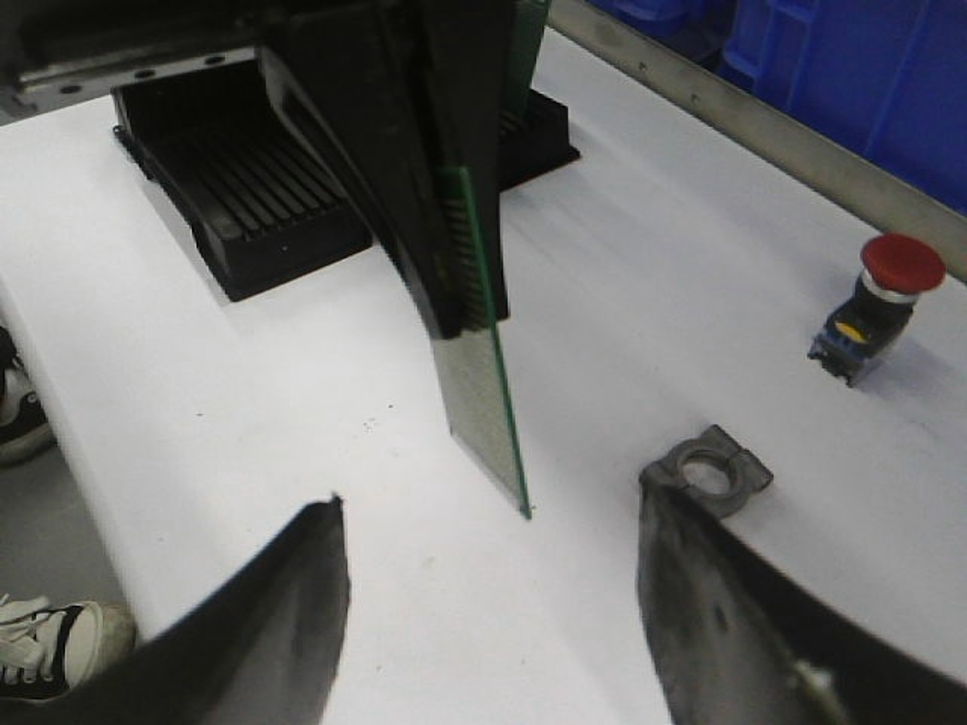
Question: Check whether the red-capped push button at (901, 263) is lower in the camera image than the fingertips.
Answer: No.

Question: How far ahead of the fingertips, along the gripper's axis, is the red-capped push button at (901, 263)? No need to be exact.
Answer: About 26 cm.

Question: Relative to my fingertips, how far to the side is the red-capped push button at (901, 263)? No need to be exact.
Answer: Just about 20 cm to the right.

